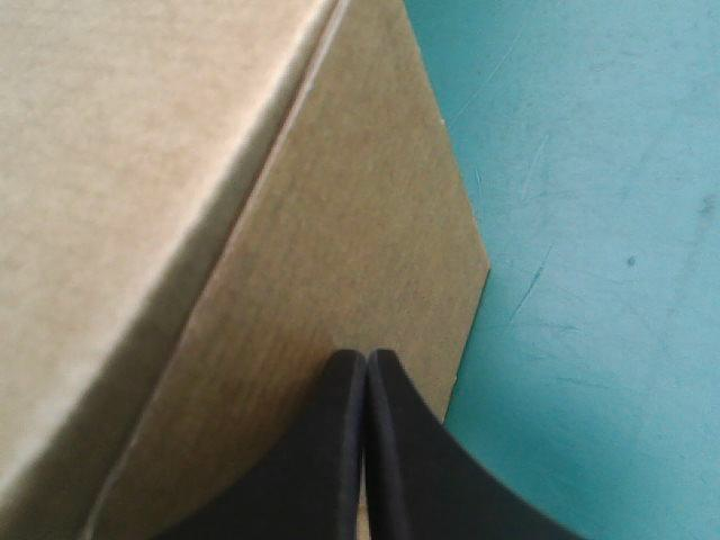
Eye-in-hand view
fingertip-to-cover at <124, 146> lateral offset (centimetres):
3.7 left
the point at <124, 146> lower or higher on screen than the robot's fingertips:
higher
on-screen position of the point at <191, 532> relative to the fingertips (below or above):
below
